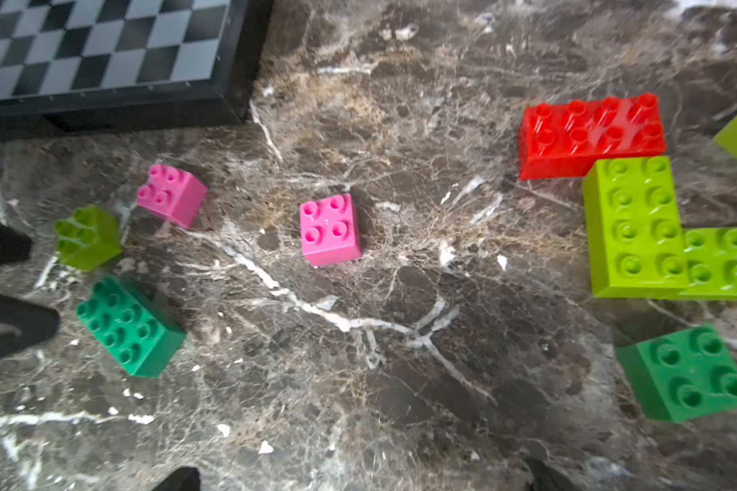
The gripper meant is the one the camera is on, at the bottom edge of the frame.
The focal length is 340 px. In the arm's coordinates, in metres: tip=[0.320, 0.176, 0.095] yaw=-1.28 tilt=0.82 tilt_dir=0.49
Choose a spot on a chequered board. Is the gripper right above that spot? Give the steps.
Chequered board: pixel (74, 36)
Going straight down, the gripper lands at: (396, 450)
Gap right in the image ≈ -0.256 m
Gap up in the image ≈ 0.294 m
Image right, in the arm's axes = (cos(yaw), sin(yaw)) = (cos(-1.28), sin(-1.28)) = (0.287, -0.958)
Image up, in the arm's axes = (-sin(yaw), cos(yaw)) = (0.958, 0.287)
Move = gap right · image right + gap up · image up = -0.256 · (0.287, -0.958) + 0.294 · (0.958, 0.287) = (0.208, 0.330) m
Target = tip + move = (0.320, 0.176) + (0.208, 0.330) = (0.528, 0.506) m
Distance to move = √(0.208² + 0.330²) = 0.390 m
Lined up (within 0.02 m)? 0.390 ≥ 0.02, so no
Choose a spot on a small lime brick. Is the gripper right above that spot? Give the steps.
Small lime brick: pixel (87, 246)
Going straight down, the gripper lands at: (396, 450)
Gap right in the image ≈ -0.206 m
Gap up in the image ≈ 0.117 m
Image right, in the arm's axes = (cos(yaw), sin(yaw)) = (cos(-1.28), sin(-1.28)) = (0.287, -0.958)
Image up, in the arm's axes = (-sin(yaw), cos(yaw)) = (0.958, 0.287)
Move = gap right · image right + gap up · image up = -0.206 · (0.287, -0.958) + 0.117 · (0.958, 0.287) = (0.053, 0.231) m
Target = tip + move = (0.320, 0.176) + (0.053, 0.231) = (0.373, 0.407) m
Distance to move = √(0.053² + 0.231²) = 0.237 m
Lined up (within 0.02 m)? 0.237 ≥ 0.02, so no
